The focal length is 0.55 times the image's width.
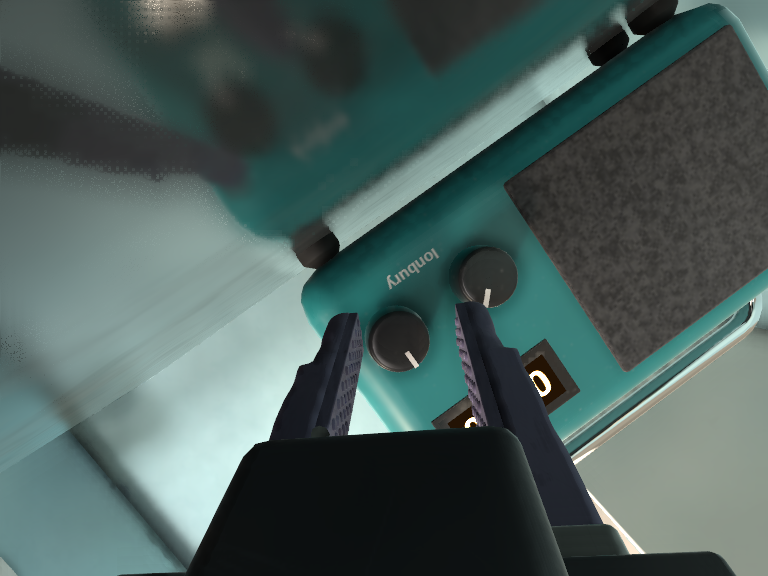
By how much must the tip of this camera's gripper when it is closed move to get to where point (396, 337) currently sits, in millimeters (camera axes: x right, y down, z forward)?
(-4, 6, 15)

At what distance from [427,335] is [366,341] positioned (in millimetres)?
26

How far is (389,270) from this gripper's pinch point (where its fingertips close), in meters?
0.037

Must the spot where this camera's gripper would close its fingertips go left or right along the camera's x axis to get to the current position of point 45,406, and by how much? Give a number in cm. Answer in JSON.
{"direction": "left", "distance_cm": 9.9}

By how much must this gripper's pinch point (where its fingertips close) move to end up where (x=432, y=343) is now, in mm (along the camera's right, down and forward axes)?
(13, 10, 33)

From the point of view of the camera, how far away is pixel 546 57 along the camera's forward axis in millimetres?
129

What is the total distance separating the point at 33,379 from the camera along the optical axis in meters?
0.074

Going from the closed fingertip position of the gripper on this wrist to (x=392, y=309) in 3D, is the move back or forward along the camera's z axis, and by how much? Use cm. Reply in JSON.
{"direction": "forward", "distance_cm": 1.9}

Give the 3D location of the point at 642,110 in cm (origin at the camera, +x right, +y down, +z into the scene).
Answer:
(11.9, -8.1, 20.0)

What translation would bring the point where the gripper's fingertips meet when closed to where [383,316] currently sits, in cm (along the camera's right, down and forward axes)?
(-1.0, -0.3, 1.5)

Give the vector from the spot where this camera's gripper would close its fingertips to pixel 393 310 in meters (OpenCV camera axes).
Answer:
(-0.005, -0.006, 0.017)

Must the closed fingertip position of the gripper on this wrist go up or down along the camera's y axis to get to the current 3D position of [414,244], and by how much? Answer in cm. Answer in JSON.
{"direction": "up", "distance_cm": 3.5}

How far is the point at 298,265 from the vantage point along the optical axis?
301 mm

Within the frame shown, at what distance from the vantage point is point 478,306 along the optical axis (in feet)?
0.513

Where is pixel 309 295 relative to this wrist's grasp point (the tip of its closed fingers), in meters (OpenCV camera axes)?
(-0.044, -0.012, 0.033)

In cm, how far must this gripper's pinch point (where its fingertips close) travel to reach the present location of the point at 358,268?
4.4

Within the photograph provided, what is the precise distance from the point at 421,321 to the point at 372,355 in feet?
0.082

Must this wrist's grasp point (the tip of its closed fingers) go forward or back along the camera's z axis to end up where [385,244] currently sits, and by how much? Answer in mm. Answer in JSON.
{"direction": "forward", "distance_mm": 31}

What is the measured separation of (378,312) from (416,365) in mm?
28

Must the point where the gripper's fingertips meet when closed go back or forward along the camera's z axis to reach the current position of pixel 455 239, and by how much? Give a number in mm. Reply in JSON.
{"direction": "forward", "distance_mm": 31}
